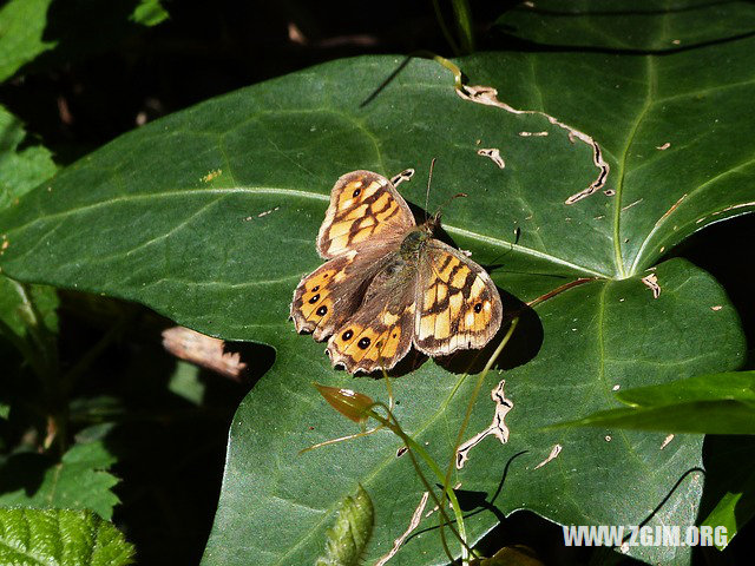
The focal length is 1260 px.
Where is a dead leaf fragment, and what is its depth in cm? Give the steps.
Position in the image: (203, 351)
Endpoints: (163, 333), (244, 369)
Span in pixels = √((244 − 163)² + (369 − 333)²) = 89 px
Physical span ≈ 1.9 cm
Distance from the camera = focal length × physical span ÷ span in pixels = 1260 × 1.9 ÷ 89 = 26.9 cm
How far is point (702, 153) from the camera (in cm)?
21.8
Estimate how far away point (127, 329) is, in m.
0.27
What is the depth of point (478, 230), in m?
0.22
